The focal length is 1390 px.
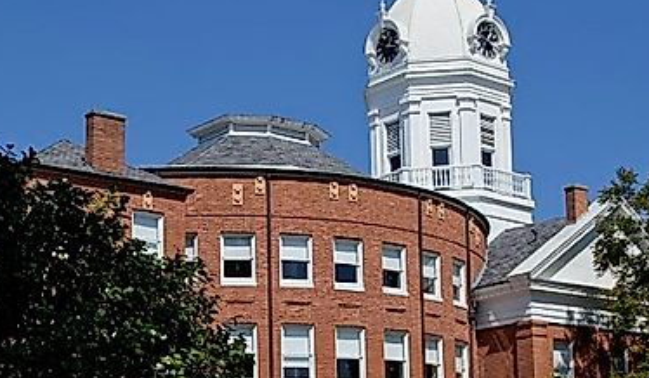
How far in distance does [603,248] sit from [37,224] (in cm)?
3276

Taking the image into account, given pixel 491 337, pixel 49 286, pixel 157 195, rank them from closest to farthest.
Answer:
pixel 49 286 < pixel 157 195 < pixel 491 337

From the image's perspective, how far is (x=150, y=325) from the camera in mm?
9977

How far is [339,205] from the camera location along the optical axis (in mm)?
40482

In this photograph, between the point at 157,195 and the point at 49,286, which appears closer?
the point at 49,286

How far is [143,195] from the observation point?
37.4m

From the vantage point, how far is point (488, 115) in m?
59.1

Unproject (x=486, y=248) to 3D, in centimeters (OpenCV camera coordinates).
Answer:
(575, 213, 4933)

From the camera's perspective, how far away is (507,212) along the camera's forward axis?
2245 inches

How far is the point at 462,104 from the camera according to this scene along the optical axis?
58410 mm

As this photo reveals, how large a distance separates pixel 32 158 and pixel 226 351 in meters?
2.11

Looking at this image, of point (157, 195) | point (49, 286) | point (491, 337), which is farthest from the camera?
point (491, 337)

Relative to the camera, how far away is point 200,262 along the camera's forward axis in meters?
11.2

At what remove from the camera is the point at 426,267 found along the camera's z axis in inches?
1675

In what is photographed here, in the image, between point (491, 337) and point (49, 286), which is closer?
point (49, 286)

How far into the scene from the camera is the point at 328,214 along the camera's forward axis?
4030 cm

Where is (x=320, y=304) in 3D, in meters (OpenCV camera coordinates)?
(-0.13, 3.32, 39.88)

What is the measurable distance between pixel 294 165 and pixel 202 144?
19.4 ft

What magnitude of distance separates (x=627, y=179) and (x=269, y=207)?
1047 cm

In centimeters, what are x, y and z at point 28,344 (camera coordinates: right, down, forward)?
(-204, 107, 948)

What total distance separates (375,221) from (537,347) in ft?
24.9

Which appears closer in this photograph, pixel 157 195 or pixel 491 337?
pixel 157 195

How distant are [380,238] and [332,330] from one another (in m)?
3.18
